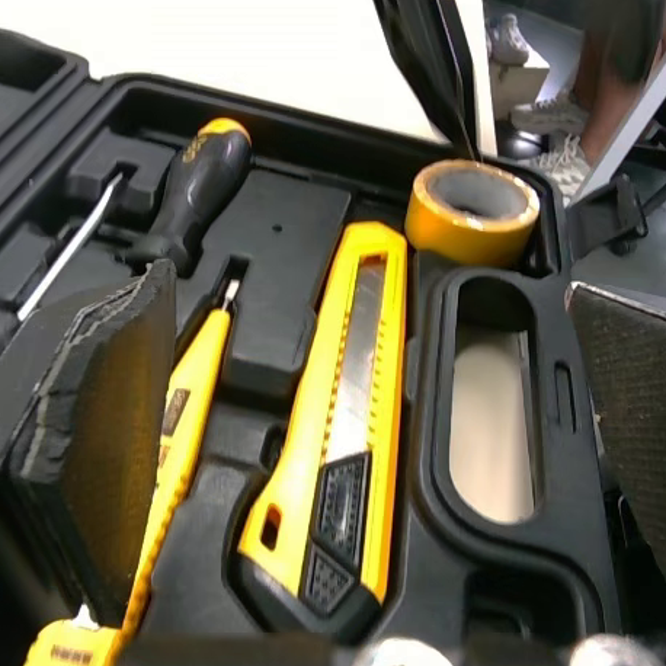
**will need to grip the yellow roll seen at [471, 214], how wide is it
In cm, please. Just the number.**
4.6

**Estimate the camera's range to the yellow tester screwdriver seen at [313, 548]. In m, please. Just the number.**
0.134

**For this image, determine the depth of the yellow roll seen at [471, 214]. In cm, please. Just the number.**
22.3

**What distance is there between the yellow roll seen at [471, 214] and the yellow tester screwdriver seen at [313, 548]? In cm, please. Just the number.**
14.4

